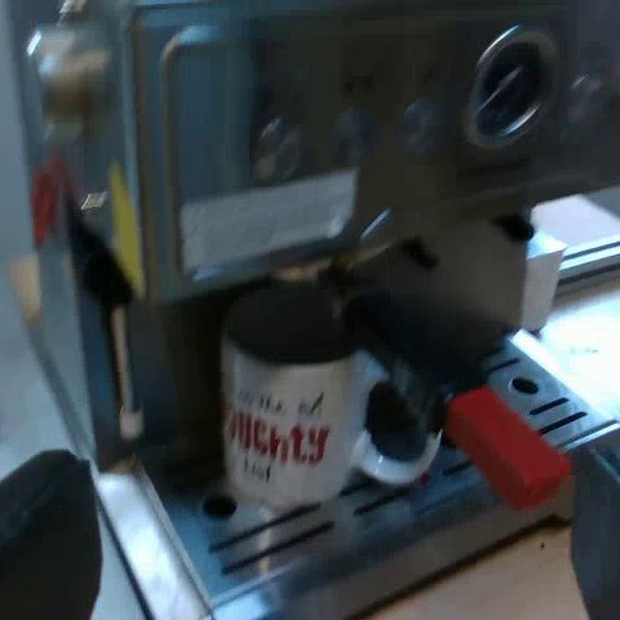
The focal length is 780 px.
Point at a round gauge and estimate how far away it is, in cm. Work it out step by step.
Pixel: (512, 88)
Edge pixels: (499, 145), (526, 30)
Apparent size = sqrt((526 - 499)^2 + (145 - 30)^2) = 118 px
True size: about 4.4 cm
Distance = focal length * true size / apparent size = 780 * 4.4 / 118 = 29.1 cm
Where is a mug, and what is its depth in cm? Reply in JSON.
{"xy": [279, 413], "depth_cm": 38.9}
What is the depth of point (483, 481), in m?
0.448
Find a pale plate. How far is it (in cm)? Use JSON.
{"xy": [266, 220], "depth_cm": 28.4}
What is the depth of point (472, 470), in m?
0.454
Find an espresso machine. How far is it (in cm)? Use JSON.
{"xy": [324, 141], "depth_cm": 27.9}
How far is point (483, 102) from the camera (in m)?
0.308
